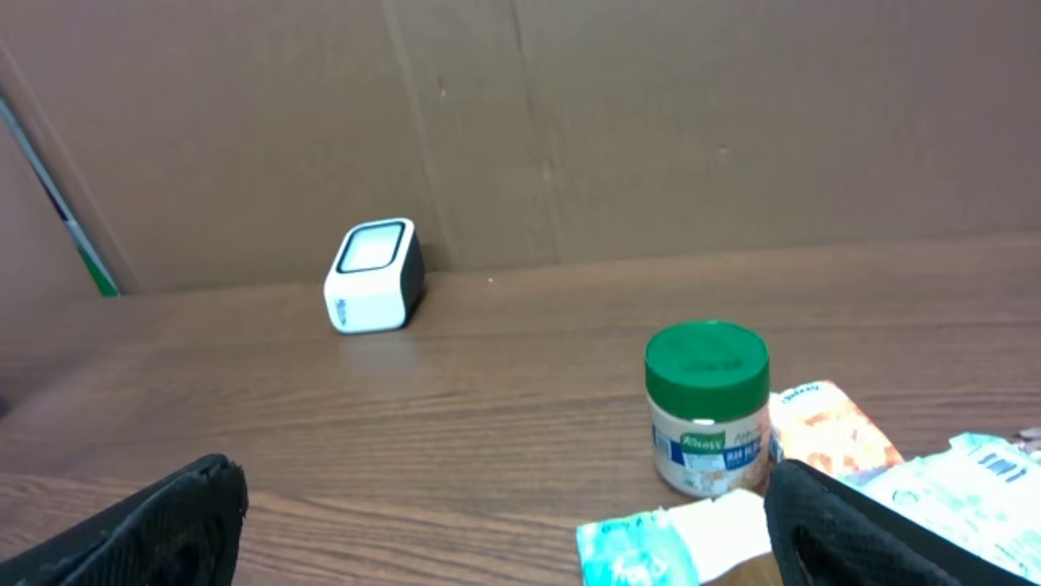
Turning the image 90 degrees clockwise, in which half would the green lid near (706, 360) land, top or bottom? Bottom.
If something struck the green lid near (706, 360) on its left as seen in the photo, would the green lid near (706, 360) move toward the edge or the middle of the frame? The edge.
